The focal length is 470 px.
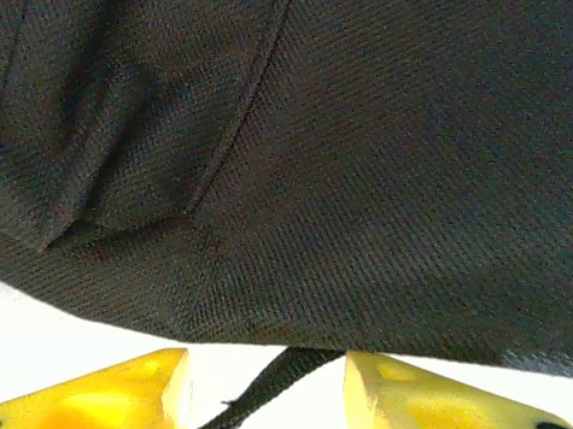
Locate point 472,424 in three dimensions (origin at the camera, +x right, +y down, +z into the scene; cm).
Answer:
(2.8, 3.1, 7.3)

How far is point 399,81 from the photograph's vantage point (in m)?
0.109

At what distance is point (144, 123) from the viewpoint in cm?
11.1

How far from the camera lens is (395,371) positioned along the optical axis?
0.271 feet

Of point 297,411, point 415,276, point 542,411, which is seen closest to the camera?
point 542,411

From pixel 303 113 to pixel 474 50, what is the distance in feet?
0.134

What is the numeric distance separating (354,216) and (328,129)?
2.2 centimetres

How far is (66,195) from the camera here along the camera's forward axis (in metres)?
0.105

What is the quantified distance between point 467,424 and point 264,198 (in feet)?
0.198

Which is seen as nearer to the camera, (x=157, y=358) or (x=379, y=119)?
(x=157, y=358)

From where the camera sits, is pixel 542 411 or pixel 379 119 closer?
pixel 542 411

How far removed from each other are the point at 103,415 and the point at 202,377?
0.159 metres

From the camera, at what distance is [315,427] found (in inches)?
8.24

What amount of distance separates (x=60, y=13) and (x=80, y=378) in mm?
78

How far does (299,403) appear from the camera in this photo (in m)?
0.210

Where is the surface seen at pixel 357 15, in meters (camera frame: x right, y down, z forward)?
(0.016, -0.046, 0.109)

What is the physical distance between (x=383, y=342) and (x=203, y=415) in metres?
0.162

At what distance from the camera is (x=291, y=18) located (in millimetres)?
109

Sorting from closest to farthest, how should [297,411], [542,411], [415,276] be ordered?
1. [542,411]
2. [415,276]
3. [297,411]

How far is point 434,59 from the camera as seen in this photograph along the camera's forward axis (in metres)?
0.109

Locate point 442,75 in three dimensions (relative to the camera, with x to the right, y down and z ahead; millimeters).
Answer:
(35, -32, 108)

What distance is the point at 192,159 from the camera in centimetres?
11.2
